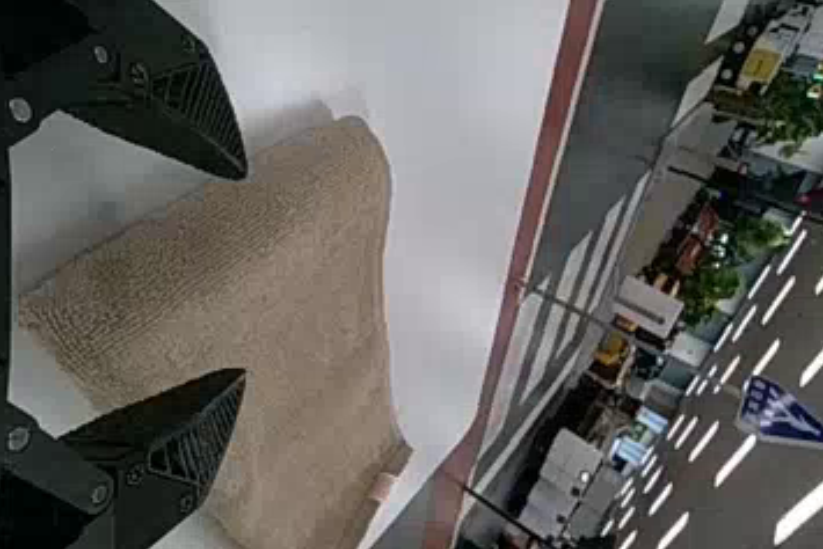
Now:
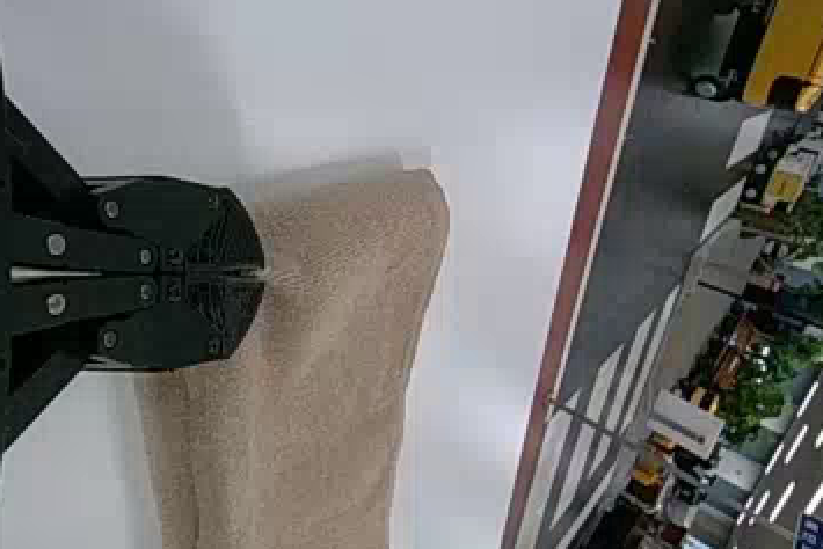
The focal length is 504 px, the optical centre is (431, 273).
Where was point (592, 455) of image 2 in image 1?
[561, 333]
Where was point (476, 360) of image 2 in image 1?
[457, 157]
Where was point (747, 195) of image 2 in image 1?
[723, 76]
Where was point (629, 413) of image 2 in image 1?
[597, 293]
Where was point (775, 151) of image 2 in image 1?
[755, 28]
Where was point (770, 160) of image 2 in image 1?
[750, 38]
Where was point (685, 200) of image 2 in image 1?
[659, 83]
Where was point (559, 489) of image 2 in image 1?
[530, 367]
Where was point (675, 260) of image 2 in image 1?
[646, 147]
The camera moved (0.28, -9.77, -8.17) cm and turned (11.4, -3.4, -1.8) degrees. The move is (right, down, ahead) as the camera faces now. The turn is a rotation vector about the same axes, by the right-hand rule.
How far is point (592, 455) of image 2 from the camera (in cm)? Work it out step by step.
In image 1: (561, 333)
Lens distortion: small
With the camera's turn undone = (561, 333) rotated by (-11.4, 3.4, 1.8) degrees = (597, 446)
Shift in y = 446 - 455 = -9 px, too small to triangulate
Depth ≈ 570.7 cm
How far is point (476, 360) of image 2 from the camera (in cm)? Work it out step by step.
In image 1: (457, 157)
Lens distortion: small
With the camera's turn undone = (457, 157) rotated by (-11.4, 3.4, 1.8) degrees = (488, 260)
Shift in y = 260 - 360 = -100 px
Pixels from centre = 260 - 273 = -13 px
Depth = (focal length · move down - pixels from centre · move ahead) / shift = (504 · (-9.77) - (-13) · (-8.17)) / (-100) = (-4924.08 - 106.21) / (-100) = -5030.29 / (-100) = 50.3 cm
